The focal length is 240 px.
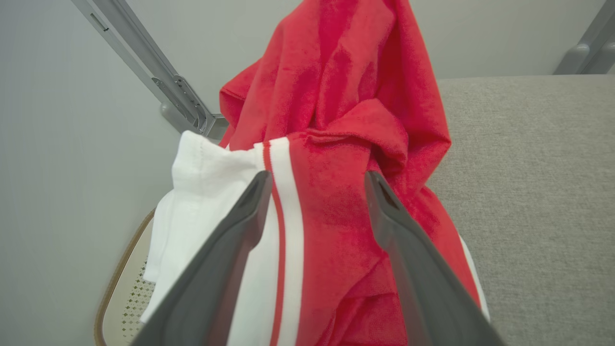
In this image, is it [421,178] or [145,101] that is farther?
[145,101]

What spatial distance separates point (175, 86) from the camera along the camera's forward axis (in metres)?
0.62

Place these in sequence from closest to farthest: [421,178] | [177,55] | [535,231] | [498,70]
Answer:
1. [421,178]
2. [535,231]
3. [498,70]
4. [177,55]

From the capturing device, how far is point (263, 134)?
13.2 cm

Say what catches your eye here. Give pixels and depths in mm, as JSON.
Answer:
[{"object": "garment", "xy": [346, 119], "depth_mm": 121}]

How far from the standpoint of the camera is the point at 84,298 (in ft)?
1.30

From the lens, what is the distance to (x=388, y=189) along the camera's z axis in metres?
0.09

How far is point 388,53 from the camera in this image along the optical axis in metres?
0.14

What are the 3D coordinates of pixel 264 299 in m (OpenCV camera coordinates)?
(-0.019, 0.059, 0.103)

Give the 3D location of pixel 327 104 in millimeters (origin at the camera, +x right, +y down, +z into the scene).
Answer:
(11, -33, 123)

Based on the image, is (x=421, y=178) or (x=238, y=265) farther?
(x=421, y=178)

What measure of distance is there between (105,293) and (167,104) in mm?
425

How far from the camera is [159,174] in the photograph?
1.811 feet

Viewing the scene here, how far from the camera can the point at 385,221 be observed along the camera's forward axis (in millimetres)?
82

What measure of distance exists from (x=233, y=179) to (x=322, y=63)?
80mm

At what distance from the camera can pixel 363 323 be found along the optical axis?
11.8cm

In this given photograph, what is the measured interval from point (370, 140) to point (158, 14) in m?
0.66

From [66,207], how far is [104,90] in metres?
0.22
